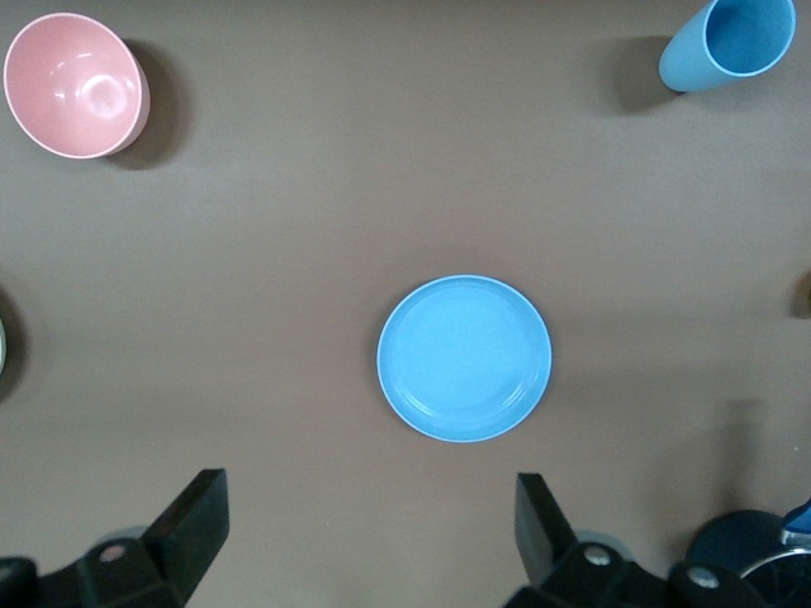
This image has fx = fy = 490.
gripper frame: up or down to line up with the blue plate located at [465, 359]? down
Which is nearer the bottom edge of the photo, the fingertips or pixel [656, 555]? pixel [656, 555]
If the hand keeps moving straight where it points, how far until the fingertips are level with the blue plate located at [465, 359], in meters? 0.41 m
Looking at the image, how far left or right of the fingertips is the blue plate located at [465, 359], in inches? right: 3 in
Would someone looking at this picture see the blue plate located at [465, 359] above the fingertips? yes
